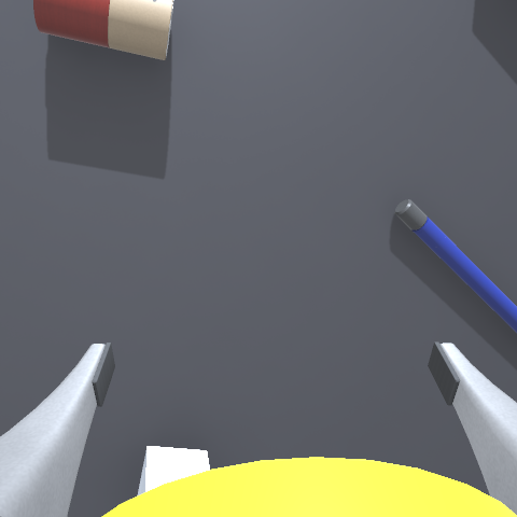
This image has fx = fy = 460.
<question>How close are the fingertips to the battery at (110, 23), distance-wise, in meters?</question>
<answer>0.138 m</answer>
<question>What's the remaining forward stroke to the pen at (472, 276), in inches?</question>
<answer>4.1 in</answer>
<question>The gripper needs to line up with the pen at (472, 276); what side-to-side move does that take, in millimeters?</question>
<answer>right: 114 mm</answer>
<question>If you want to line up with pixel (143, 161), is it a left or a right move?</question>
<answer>left</answer>
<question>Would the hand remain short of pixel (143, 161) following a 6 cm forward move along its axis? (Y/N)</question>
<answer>Y</answer>
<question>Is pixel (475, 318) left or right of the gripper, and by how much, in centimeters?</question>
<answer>right: 12.5 cm</answer>
